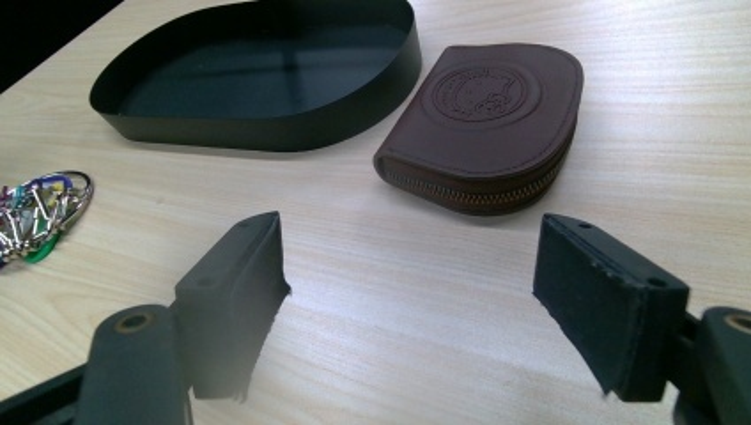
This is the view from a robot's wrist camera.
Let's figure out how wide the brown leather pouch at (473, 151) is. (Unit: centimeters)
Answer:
It measures about 8.3cm.
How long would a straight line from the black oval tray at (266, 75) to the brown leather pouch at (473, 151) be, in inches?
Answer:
It's about 8.5in.
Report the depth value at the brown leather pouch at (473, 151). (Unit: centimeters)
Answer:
Approximately 17.5cm.
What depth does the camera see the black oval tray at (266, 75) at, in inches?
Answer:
Maybe 12.6in.
